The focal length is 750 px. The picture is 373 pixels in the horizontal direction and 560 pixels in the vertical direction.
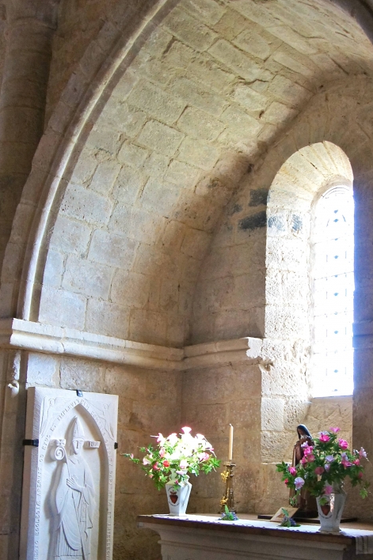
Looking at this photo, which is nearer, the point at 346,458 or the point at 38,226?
the point at 346,458

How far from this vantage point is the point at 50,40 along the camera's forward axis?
21.3 feet

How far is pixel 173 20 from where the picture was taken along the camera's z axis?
5474 mm

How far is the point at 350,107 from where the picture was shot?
580 centimetres

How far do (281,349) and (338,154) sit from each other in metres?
1.67

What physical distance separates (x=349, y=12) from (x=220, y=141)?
249 centimetres

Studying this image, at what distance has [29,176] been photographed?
6.05m

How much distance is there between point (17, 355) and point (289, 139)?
2878mm

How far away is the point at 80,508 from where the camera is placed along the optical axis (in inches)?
228

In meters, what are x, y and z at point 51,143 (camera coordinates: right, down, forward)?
(-1.05, -1.06, 5.99)

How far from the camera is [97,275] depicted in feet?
20.8

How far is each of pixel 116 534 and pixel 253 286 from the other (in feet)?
7.86

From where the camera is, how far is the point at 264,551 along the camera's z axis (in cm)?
450

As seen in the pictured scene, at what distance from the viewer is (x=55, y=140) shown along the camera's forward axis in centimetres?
598

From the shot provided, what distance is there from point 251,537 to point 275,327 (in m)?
2.07

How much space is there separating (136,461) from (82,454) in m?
0.52

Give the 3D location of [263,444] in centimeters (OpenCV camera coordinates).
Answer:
(62, 133, 595)

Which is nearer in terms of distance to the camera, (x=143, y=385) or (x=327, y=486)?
(x=327, y=486)

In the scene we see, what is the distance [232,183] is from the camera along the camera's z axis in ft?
22.2

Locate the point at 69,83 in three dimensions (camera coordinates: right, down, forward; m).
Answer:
(-0.90, -1.52, 5.97)
